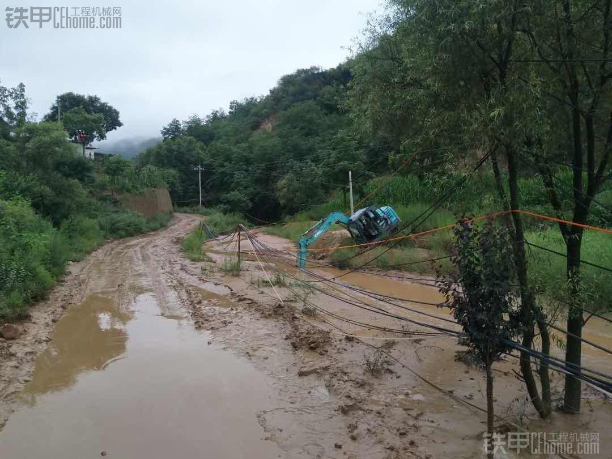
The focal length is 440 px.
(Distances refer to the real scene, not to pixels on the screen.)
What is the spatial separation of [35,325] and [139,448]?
5.36 metres

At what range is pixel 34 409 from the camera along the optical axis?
18.1 feet

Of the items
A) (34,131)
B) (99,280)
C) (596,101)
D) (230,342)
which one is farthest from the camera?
(34,131)

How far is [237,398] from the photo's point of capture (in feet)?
18.9

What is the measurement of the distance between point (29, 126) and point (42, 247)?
9723 millimetres

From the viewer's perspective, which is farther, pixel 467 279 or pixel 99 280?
pixel 99 280

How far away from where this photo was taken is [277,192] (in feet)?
107

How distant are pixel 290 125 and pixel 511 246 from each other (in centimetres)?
4103

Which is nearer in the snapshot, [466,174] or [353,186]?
[466,174]

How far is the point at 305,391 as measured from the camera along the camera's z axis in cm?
580

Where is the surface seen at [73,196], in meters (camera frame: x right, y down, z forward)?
(-10.86, -1.52, 20.62)

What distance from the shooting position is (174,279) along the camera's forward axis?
13.7m

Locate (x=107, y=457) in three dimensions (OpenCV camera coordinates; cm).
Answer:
(-202, 232, 449)

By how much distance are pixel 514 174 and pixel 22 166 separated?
20579 millimetres

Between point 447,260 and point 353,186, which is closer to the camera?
point 447,260

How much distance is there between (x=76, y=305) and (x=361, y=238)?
9.92 metres

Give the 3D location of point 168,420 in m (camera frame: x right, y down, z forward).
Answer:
(-1.62, 2.26, 5.21)

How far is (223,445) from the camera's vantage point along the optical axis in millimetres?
4715

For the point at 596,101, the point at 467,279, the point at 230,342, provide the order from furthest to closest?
1. the point at 230,342
2. the point at 596,101
3. the point at 467,279

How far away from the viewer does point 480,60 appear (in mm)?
4570

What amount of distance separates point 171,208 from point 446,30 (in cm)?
3807

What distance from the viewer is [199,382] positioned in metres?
6.24

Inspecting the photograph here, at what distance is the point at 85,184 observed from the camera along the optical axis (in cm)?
2544
